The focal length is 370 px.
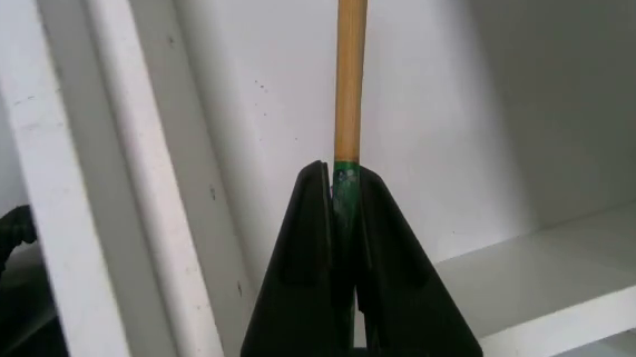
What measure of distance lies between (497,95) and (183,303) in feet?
0.94

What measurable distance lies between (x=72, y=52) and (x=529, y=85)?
325 mm

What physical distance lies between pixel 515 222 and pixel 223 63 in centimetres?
26.8

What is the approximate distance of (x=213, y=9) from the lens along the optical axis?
11.32 inches

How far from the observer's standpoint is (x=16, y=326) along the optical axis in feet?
1.29

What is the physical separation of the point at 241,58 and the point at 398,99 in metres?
0.13

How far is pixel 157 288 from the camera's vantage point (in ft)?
0.46

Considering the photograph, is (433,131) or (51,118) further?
(433,131)

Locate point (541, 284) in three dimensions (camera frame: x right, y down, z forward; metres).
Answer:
(0.120, 0.057, 0.193)

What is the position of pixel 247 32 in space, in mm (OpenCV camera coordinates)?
(-56, -116, 287)

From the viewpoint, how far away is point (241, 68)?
0.940ft

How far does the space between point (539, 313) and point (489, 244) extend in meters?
0.14

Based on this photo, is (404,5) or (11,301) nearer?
(404,5)

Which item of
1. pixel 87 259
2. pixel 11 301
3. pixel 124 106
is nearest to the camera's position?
pixel 87 259

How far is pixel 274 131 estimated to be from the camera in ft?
0.94

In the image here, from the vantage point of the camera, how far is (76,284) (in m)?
0.11

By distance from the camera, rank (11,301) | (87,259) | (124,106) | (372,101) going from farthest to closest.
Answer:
(11,301) → (372,101) → (124,106) → (87,259)

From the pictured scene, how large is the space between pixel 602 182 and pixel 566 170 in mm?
32

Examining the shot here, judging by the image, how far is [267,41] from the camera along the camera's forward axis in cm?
28.9

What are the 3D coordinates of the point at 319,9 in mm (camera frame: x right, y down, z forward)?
(1, -136, 293)

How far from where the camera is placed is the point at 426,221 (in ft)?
0.95

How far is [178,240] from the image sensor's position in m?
0.15

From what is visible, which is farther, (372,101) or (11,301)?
(11,301)
